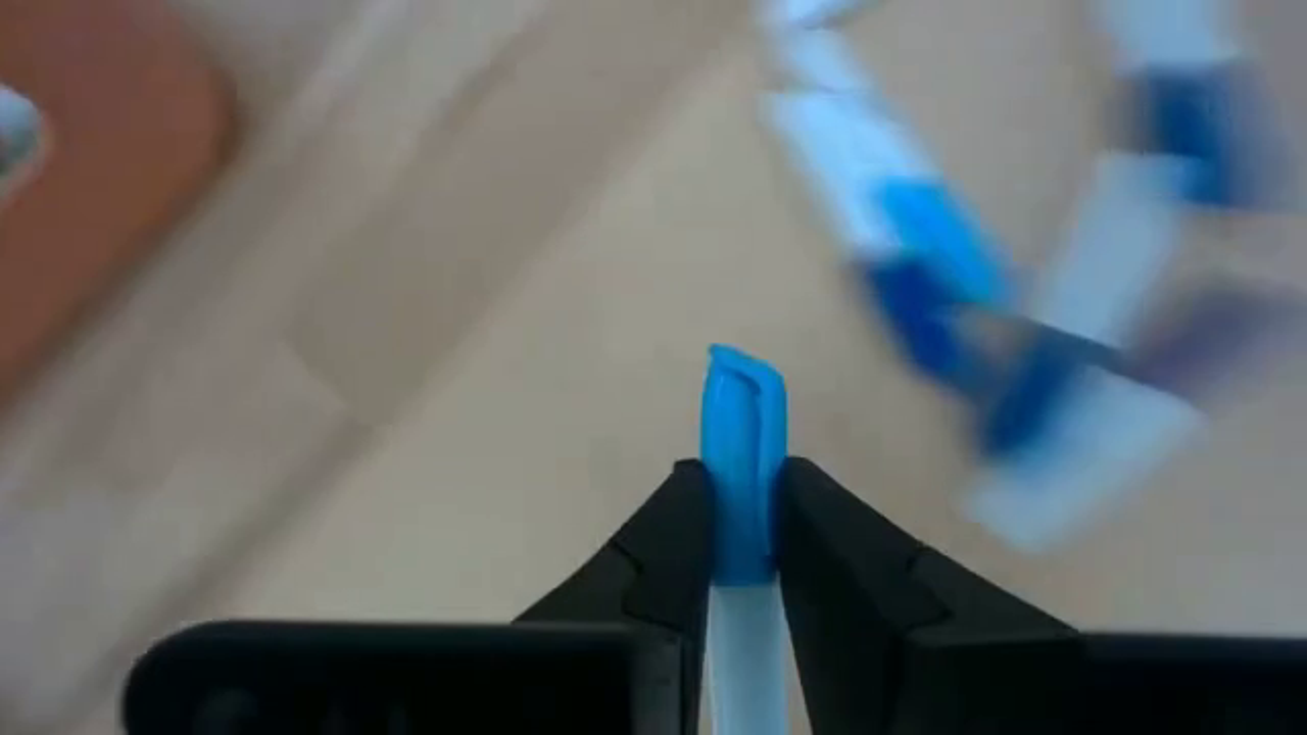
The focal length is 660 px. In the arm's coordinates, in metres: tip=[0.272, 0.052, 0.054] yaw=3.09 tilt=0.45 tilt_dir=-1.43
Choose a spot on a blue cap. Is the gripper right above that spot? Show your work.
Blue cap: pixel (744, 509)
Spot straight below the gripper: (722, 470)
Error right in the image ≈ 0.003 m
Error up in the image ≈ -0.002 m
Image right, in the arm's axes = (cos(yaw), sin(yaw)) = (cos(3.09), sin(3.09)) = (-0.999, 0.052)
Image up, in the arm's axes = (-sin(yaw), cos(yaw)) = (-0.052, -0.999)
Move = error right · image right + error up · image up = 0.003 · (-0.999, 0.052) + (-0.002) · (-0.052, -0.999) = (-0.003, 0.002) m
Target = tip + move = (0.272, 0.052) + (-0.003, 0.002) = (0.269, 0.054) m
Length of the move = √((-0.003)² + 0.002²) = 0.004 m
Lined up (within 0.02 m)? 0.004 < 0.02, so yes
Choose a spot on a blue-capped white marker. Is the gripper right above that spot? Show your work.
Blue-capped white marker: pixel (744, 409)
Spot straight below the gripper: (722, 470)
Error right in the image ≈ 0.003 m
Error up in the image ≈ 0.013 m
Image right, in the arm's axes = (cos(yaw), sin(yaw)) = (cos(3.09), sin(3.09)) = (-0.999, 0.052)
Image up, in the arm's axes = (-sin(yaw), cos(yaw)) = (-0.052, -0.999)
Move = error right · image right + error up · image up = 0.003 · (-0.999, 0.052) + 0.013 · (-0.052, -0.999) = (-0.004, -0.013) m
Target = tip + move = (0.272, 0.052) + (-0.004, -0.013) = (0.268, 0.039) m
Length of the move = √((-0.004)² + (-0.013)²) = 0.014 m
Lined up (within 0.02 m)? 0.014 < 0.02, so yes
